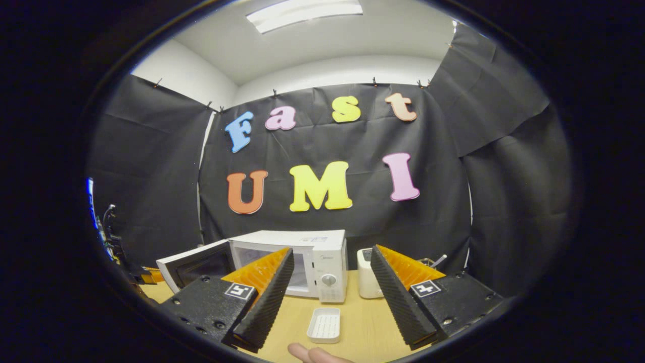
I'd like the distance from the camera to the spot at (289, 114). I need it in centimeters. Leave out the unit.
107.2
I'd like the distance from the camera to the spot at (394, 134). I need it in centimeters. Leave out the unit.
90.6
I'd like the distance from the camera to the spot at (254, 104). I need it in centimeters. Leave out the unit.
109.0
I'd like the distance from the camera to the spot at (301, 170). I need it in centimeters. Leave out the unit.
97.8
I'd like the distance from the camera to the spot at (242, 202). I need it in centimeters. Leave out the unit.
94.3
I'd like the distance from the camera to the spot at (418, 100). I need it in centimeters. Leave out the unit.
90.7
